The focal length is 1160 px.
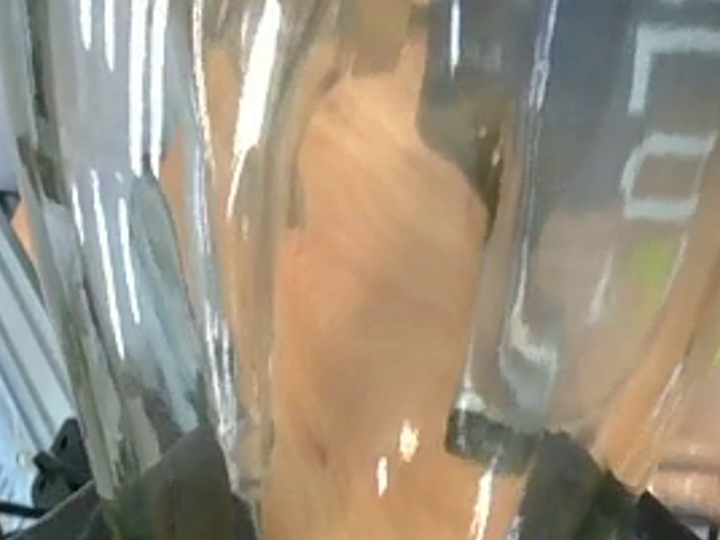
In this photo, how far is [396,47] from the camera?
94 mm

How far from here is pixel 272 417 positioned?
3.76 inches

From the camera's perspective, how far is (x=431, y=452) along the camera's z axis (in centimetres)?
9.7

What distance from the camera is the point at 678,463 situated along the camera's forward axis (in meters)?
0.23

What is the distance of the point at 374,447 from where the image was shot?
0.10m

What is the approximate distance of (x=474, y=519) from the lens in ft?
0.32

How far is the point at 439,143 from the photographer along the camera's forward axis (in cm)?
9.4

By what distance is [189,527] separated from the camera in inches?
3.90
